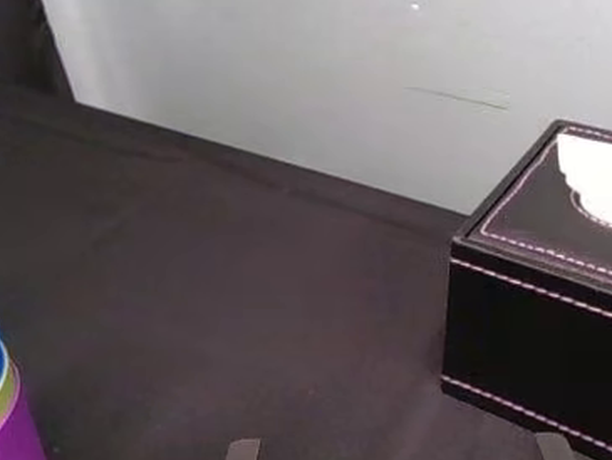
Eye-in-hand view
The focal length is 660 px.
Operator: The point at (477, 121) is less than 1.7 metres from camera, true? True or false?
Robot: True.
Operator: If I'm looking through this camera, how far away is the point at (15, 301) in metres? Round it.
Robot: About 0.41 metres.
Operator: Given the point at (254, 256) and the point at (414, 437), return the one closer to the camera.
Robot: The point at (414, 437).
